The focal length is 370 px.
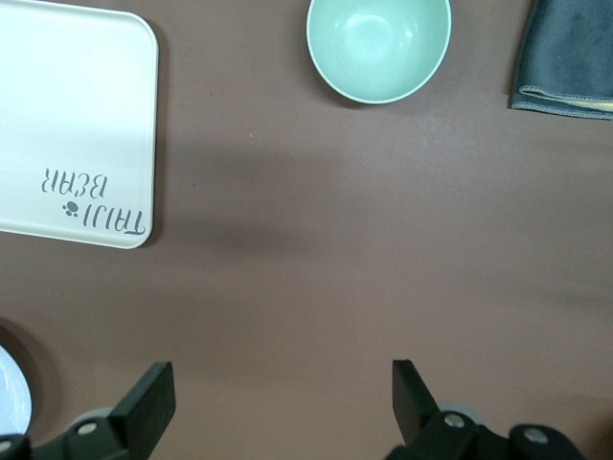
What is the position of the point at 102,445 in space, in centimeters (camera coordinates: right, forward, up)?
(-5.4, 9.6, -5.6)

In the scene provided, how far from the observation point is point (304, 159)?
42.9 cm

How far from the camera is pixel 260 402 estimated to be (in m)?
0.505

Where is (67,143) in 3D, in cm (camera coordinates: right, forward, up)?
(-29.0, 44.2, 10.6)

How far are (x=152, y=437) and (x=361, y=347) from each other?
0.377 meters

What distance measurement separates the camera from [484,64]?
1.291ft

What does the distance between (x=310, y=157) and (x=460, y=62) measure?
19.0cm

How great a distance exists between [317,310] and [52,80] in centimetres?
41.6

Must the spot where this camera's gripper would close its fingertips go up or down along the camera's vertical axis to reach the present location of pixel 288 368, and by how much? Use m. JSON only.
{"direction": "down", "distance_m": 0.122}

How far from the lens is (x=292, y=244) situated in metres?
0.452

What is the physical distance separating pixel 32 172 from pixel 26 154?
0.070ft

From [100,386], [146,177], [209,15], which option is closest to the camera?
[209,15]

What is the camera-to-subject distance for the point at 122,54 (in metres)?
0.413

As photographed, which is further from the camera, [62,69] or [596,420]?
[596,420]

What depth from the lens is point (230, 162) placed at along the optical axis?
435 millimetres

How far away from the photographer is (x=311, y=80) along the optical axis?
0.409m

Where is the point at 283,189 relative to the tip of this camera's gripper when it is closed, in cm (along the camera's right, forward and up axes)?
(-1.8, 27.5, 11.0)

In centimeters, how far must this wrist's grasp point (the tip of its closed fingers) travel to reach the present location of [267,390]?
37.3

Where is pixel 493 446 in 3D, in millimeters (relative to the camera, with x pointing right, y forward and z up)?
(51, 100, -59)

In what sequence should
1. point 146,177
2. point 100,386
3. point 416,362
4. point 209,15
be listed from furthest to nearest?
1. point 100,386
2. point 416,362
3. point 146,177
4. point 209,15

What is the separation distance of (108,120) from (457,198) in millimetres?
417

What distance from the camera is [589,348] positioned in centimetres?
45.6

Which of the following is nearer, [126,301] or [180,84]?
[180,84]

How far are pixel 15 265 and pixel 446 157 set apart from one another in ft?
1.843

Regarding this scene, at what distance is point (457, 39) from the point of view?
0.390 metres

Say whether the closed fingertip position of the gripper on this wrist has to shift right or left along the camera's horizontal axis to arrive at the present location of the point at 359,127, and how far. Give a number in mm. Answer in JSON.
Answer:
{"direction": "right", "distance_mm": 68}

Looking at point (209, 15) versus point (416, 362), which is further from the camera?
point (416, 362)
